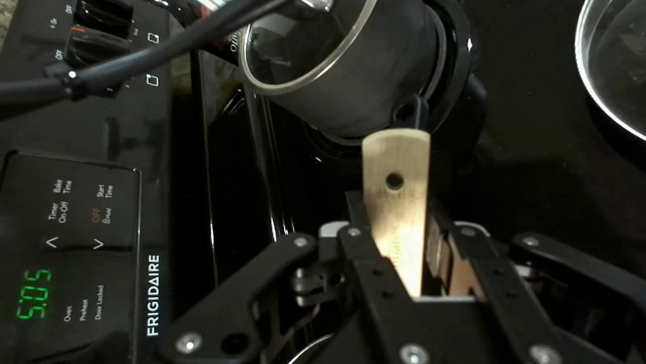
- the point at (595, 29) distance to camera: 277 millimetres
- the point at (539, 218) z-depth: 287 millimetres
- the point at (622, 27) depth from viewpoint: 275 millimetres
